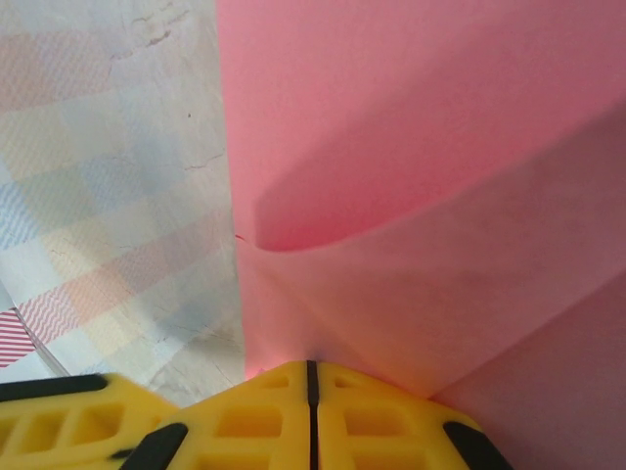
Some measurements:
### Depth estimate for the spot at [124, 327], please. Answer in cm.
19.5 centimetres

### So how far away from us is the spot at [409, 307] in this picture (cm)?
6.6 centimetres

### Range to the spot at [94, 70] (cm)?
10.1 centimetres

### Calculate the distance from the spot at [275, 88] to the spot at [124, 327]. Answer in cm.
17.4 centimetres

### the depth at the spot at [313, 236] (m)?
0.073 metres

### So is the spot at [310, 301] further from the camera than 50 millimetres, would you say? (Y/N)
Y

